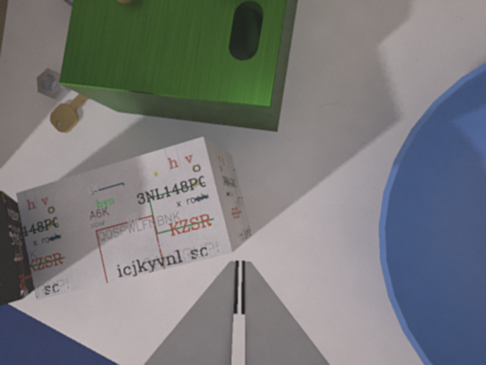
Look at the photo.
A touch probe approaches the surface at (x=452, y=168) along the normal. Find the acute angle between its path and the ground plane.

Approximately 58 deg

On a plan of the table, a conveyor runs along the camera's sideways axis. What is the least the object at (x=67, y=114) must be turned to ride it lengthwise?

Approximately 44 deg

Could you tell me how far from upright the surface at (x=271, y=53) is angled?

Approximately 90 deg

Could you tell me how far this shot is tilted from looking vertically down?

Approximately 10 deg

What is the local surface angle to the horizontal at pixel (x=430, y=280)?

Approximately 38 deg

